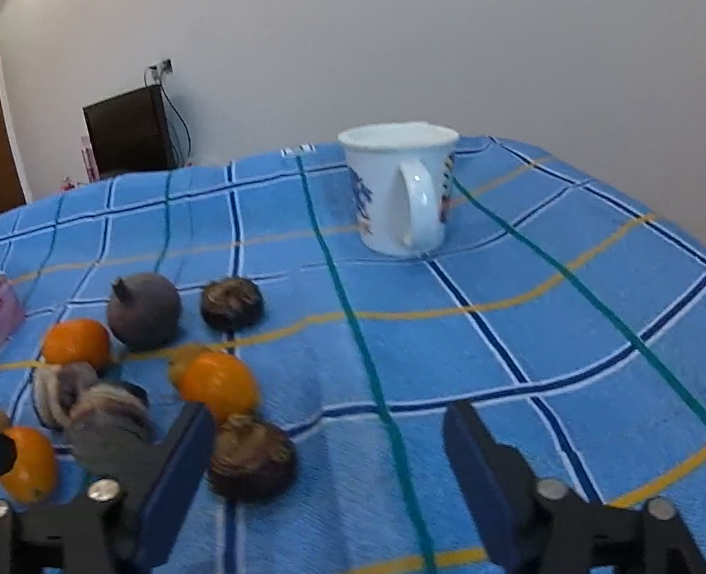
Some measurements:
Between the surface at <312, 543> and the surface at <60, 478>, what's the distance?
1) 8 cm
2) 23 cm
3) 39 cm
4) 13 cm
4
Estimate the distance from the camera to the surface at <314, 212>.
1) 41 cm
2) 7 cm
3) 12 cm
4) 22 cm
1
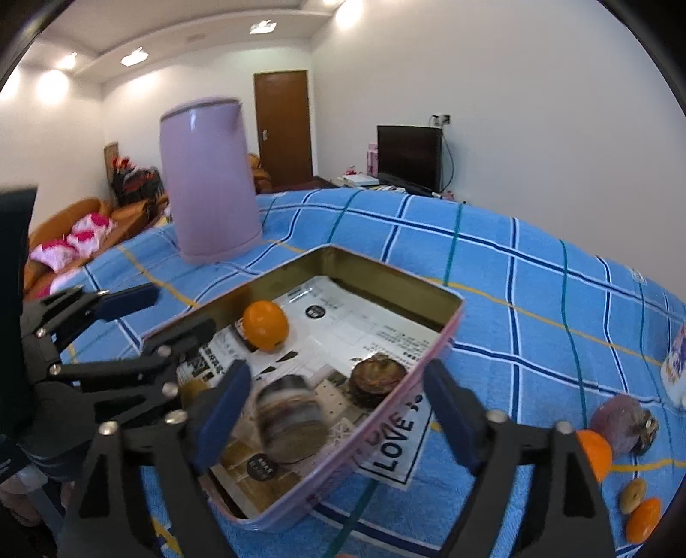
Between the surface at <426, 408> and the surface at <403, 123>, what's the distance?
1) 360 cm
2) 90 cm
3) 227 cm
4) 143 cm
3
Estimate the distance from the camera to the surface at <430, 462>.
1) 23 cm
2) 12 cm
2
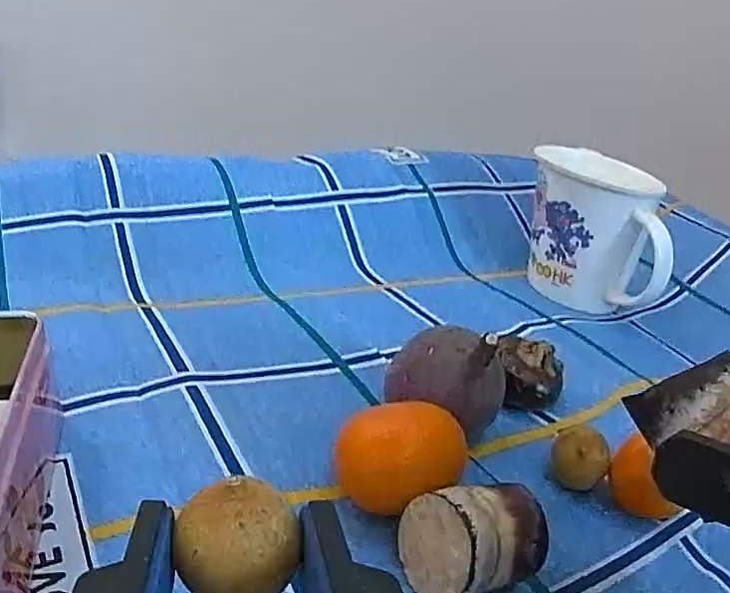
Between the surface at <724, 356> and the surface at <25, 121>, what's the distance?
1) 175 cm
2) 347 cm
1
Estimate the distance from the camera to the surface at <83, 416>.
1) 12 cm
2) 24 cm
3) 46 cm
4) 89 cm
2
